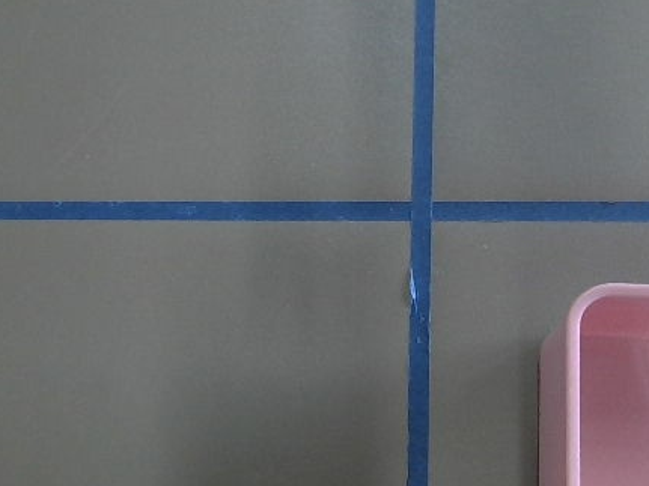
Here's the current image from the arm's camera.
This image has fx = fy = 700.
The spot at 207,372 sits 344 mm from the camera.
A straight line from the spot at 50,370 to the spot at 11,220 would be 83 mm long.
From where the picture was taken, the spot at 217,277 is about 352 mm away.
